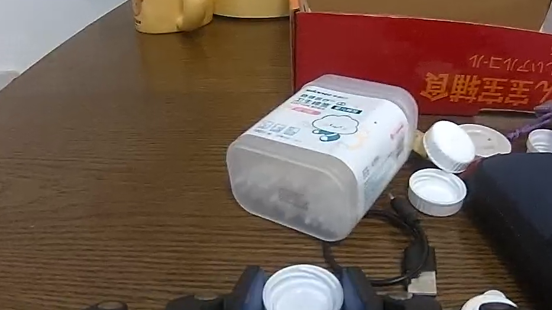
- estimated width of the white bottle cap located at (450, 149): 2.8 centimetres.
